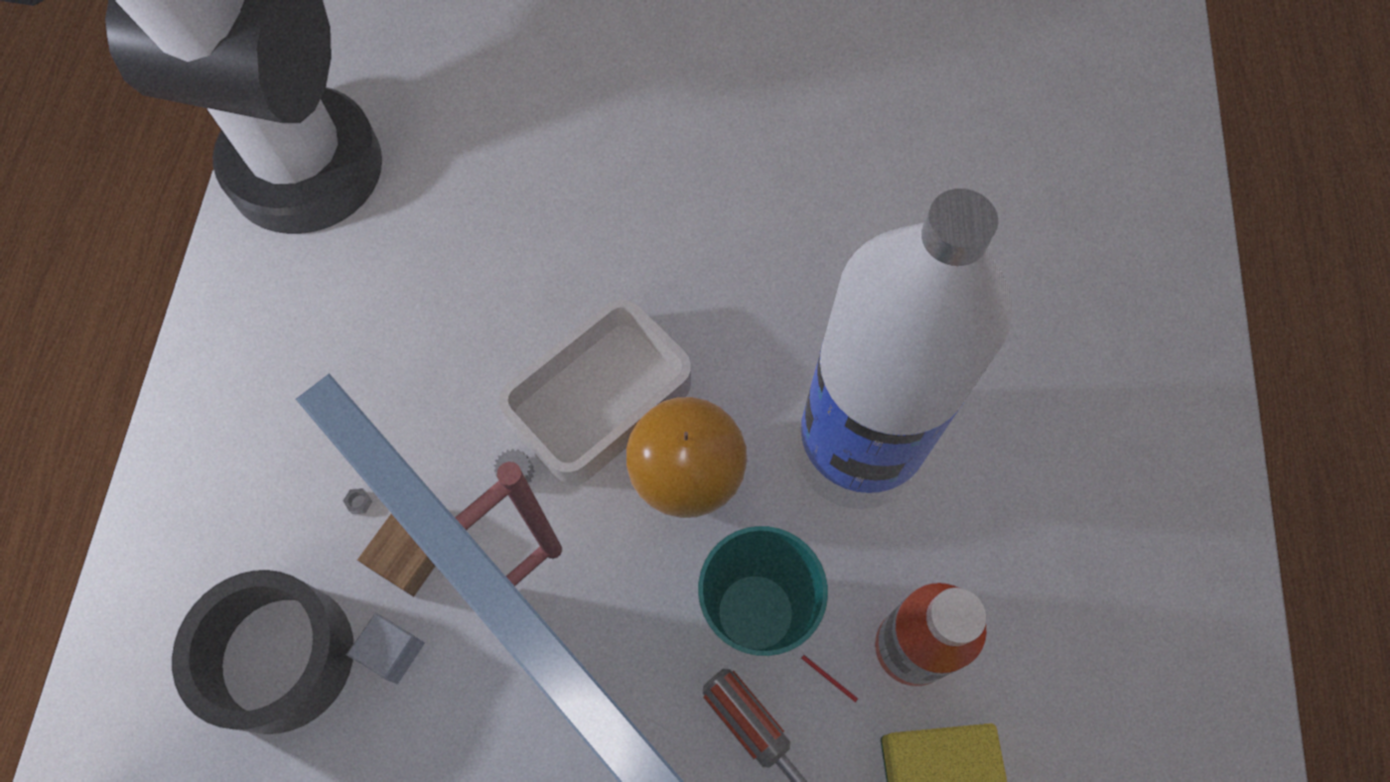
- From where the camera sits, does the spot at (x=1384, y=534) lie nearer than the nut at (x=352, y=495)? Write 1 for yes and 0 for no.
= 0
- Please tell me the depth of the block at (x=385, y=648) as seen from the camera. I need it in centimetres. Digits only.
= 63.6
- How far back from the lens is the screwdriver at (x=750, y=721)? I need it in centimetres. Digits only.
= 62.4
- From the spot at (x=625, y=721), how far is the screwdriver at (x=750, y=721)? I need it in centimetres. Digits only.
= 35.2
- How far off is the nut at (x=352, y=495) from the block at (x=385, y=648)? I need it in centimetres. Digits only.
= 12.0
